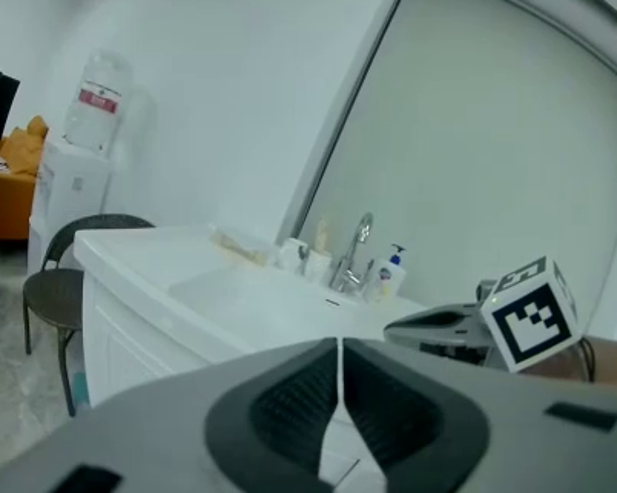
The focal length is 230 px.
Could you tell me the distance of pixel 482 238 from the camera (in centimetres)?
77.3

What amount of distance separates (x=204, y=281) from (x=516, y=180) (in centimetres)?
117.1

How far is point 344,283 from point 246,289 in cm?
29.4

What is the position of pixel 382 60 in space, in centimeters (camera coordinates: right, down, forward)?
(30.8, -82.6, 80.5)

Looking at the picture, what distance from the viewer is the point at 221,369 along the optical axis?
0.079 metres

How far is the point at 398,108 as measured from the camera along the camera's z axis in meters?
0.811

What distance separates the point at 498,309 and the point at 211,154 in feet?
3.195

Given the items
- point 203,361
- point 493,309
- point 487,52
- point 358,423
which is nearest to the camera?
point 358,423

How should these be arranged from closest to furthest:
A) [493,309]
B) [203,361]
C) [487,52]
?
[493,309] < [203,361] < [487,52]

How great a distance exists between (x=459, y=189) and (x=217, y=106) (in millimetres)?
1039

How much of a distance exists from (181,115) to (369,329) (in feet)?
3.599

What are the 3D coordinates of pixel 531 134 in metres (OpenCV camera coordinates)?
(0.973, -0.485, 0.668)

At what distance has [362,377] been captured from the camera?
0.090 metres

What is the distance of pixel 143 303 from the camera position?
0.331 m

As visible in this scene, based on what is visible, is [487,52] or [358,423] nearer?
[358,423]

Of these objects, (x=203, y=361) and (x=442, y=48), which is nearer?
(x=203, y=361)

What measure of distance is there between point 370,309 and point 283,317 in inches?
9.97

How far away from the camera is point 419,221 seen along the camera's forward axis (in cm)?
83.1

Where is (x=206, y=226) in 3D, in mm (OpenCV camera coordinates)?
(-363, -67, 804)

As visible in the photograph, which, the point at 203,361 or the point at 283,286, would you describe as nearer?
the point at 203,361

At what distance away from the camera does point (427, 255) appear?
0.834 metres

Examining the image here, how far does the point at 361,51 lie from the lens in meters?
0.715

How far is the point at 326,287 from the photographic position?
70.6cm
